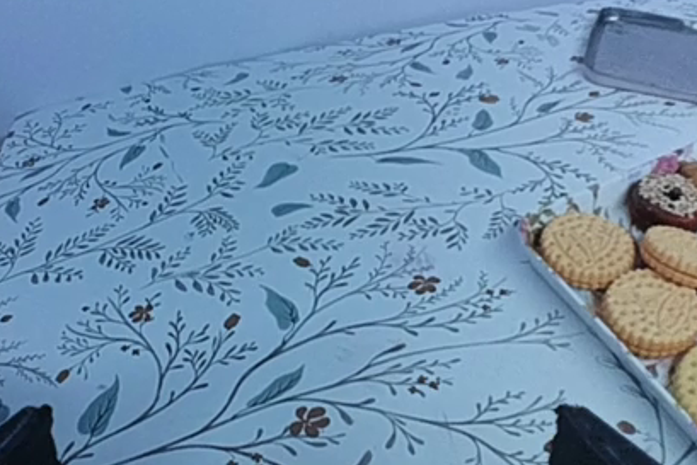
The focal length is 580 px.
At which pixel can you see the flowered tray, and how far away, in inches? It may not be in the frame, in which case answer can't see it. (614, 344), 8.1 in
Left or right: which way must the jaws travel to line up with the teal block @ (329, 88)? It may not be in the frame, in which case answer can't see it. can't see it
